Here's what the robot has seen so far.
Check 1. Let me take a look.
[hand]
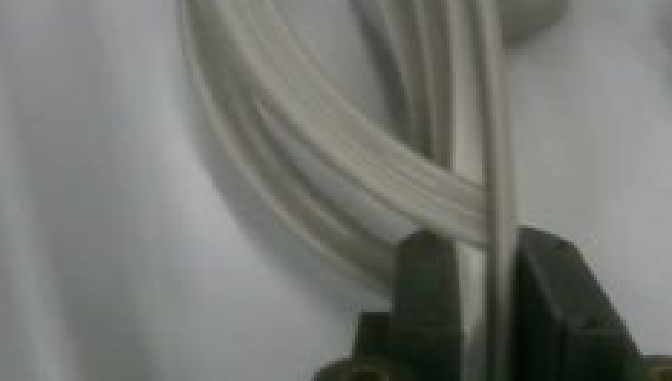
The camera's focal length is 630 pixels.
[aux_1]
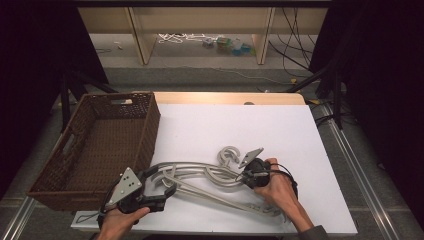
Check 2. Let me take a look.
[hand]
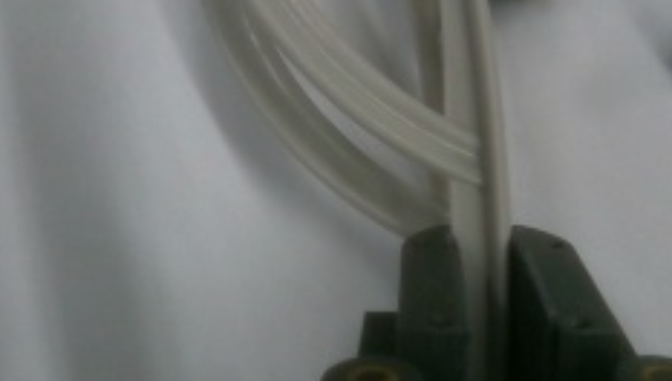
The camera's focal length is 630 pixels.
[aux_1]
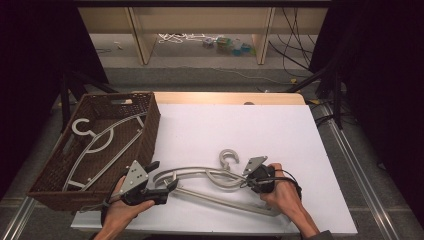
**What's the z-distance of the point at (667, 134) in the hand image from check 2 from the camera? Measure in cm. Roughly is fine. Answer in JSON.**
{"value_cm": 15}

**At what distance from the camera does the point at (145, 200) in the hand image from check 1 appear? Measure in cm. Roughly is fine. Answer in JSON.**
{"value_cm": 14}

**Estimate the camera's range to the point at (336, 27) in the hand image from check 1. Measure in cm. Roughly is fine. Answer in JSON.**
{"value_cm": 15}

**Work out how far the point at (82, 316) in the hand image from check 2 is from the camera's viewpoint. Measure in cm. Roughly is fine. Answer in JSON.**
{"value_cm": 13}

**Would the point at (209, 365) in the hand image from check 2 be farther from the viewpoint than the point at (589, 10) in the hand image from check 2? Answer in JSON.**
{"value": false}

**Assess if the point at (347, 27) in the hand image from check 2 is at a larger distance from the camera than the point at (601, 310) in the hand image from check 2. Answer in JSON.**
{"value": true}

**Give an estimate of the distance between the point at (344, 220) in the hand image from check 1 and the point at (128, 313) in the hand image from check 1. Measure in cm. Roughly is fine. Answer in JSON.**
{"value_cm": 6}

